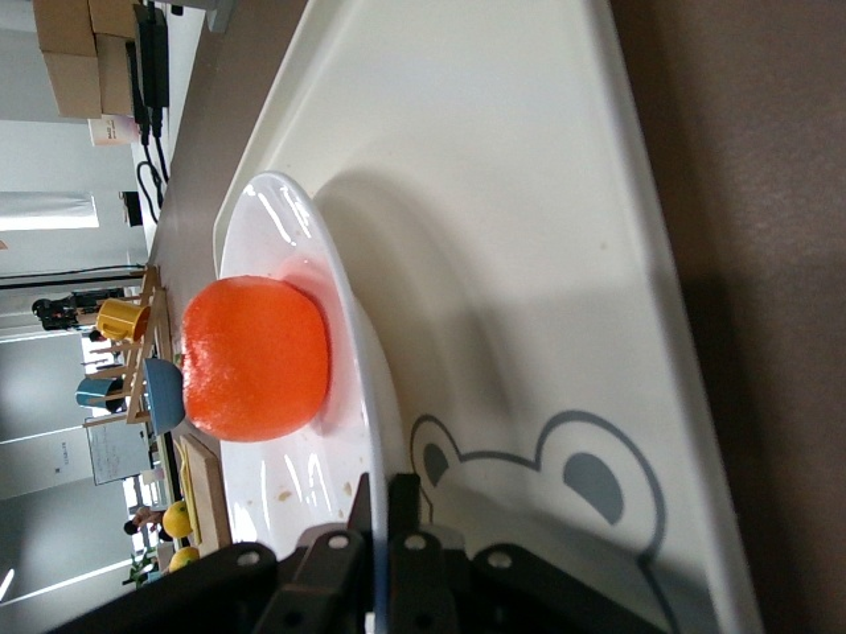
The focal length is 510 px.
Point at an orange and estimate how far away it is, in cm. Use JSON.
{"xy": [254, 333], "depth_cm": 20.1}
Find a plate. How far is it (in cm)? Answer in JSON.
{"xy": [292, 482], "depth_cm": 26.5}
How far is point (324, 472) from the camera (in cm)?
24.1
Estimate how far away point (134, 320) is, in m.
0.935
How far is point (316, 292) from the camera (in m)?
0.224
